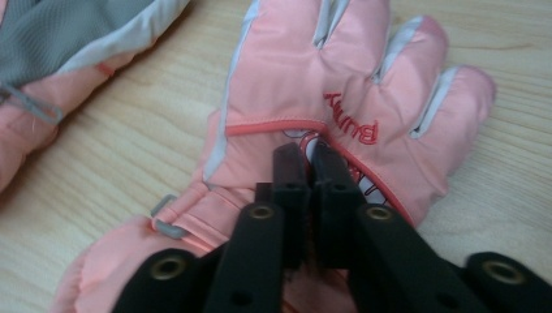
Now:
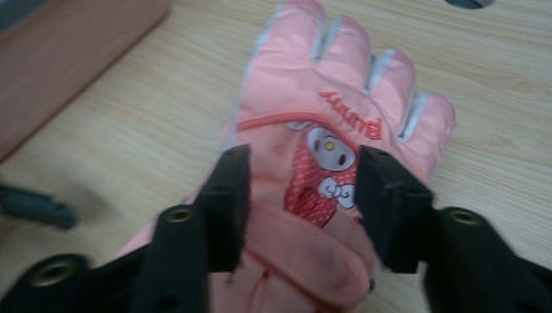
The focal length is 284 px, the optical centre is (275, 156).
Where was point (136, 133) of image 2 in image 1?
out of view
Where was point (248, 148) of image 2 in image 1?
moved
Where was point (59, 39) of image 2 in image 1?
out of view
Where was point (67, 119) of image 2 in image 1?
out of view
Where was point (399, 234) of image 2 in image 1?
on the gripper
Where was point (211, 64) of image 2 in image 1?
out of view
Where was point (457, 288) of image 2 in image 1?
on the gripper
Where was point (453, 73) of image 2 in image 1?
out of view
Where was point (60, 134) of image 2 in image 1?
out of view
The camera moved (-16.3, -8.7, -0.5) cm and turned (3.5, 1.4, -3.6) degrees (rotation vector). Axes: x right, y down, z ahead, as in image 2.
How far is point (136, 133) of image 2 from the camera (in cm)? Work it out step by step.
In image 1: out of view, so can't triangulate
Depth by eye ≈ 23.2 cm
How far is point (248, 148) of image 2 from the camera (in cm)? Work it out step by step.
In image 1: it moved, so can't triangulate
Depth by eye ≈ 10.5 cm
